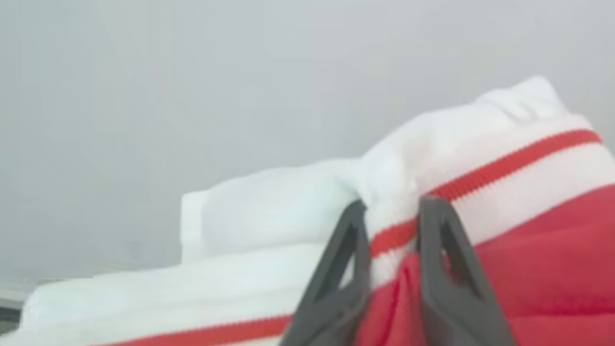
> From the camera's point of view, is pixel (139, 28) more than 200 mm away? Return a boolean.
true
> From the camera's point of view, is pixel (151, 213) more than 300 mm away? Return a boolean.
true
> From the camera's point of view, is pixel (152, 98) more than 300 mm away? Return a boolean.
true
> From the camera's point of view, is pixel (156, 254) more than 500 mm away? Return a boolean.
true
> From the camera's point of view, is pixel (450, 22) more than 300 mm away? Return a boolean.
true
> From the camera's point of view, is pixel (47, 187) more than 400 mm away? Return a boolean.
true
